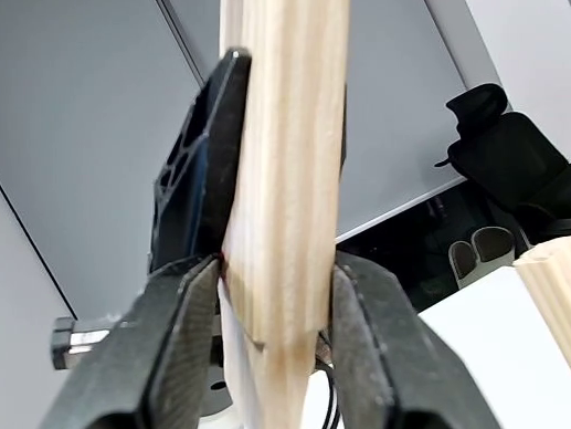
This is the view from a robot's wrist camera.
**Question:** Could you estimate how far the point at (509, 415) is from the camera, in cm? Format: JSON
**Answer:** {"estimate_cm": 35.7}

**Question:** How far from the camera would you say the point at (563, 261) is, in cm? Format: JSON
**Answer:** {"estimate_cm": 17.8}

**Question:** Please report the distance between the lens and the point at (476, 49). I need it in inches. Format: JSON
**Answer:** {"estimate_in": 59.8}

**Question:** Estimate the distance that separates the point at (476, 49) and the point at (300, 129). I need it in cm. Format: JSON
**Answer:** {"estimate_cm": 179.1}

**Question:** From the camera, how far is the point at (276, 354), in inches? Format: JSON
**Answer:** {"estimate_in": 2.9}

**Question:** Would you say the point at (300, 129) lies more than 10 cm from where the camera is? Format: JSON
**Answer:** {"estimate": false}

